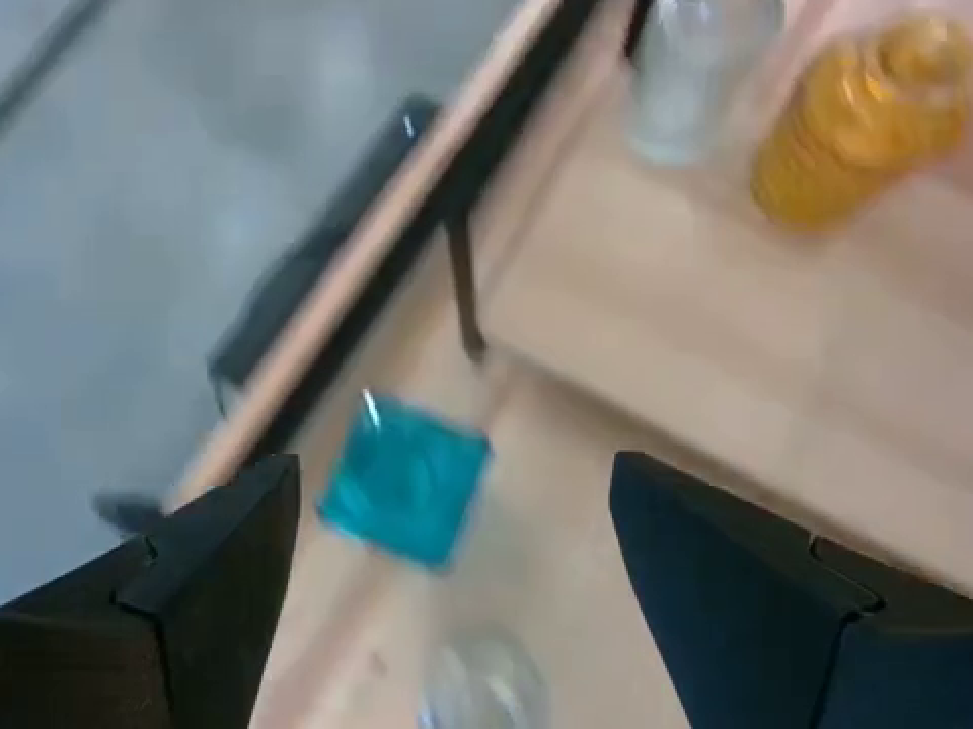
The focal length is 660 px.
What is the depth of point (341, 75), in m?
1.488
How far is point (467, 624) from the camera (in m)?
0.373
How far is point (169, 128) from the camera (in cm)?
149.7
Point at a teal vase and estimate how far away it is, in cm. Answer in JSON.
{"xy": [406, 482], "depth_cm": 30.9}
